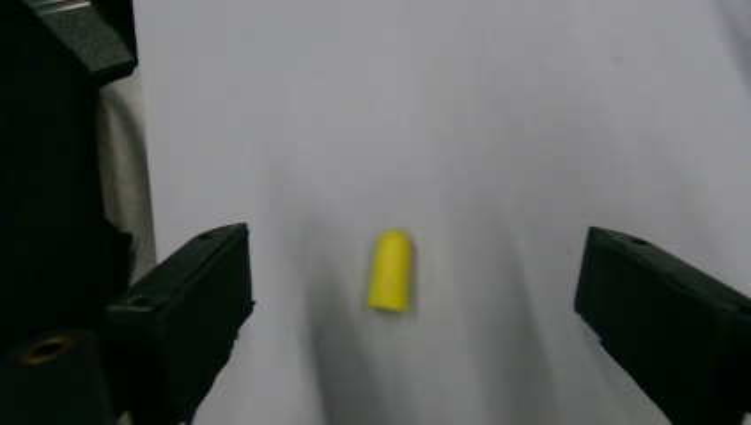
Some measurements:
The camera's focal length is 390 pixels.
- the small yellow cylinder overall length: 2.3 cm.
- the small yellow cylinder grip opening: 1.1 cm.
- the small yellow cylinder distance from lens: 11.6 cm.
